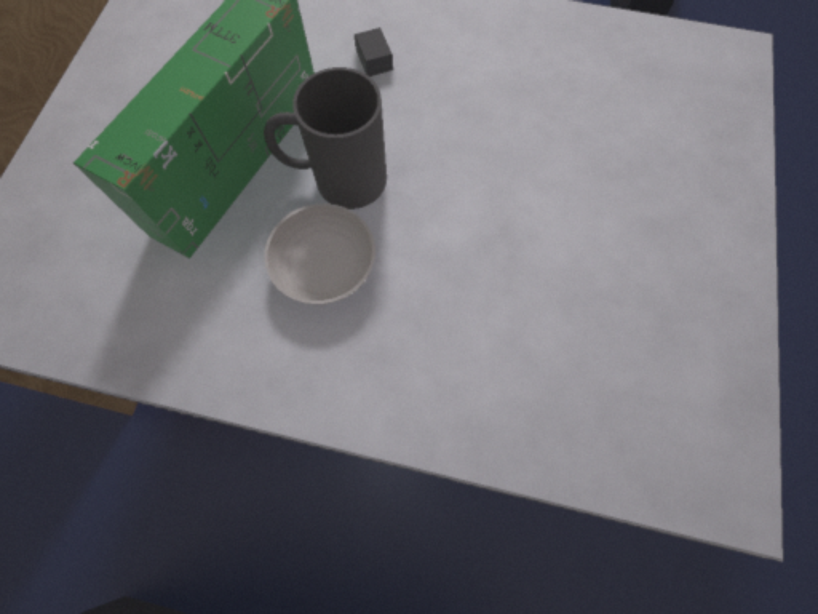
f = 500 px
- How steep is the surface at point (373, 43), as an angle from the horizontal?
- ~0°
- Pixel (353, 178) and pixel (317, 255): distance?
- ~3.3 inches
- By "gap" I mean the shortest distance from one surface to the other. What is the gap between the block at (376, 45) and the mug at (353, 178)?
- ~3.9 inches
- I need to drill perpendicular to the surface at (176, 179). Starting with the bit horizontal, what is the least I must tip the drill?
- ~0°
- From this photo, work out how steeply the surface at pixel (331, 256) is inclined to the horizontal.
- ~0°
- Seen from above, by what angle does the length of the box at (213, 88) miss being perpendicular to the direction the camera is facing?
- ~61°
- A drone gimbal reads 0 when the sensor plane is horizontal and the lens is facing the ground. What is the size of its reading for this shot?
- ~20°
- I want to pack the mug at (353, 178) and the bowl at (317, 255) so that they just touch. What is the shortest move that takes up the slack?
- ~0.5 inches
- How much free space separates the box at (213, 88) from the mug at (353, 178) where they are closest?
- ~1.1 inches
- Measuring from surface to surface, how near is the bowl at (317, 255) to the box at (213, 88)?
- ~2.7 inches
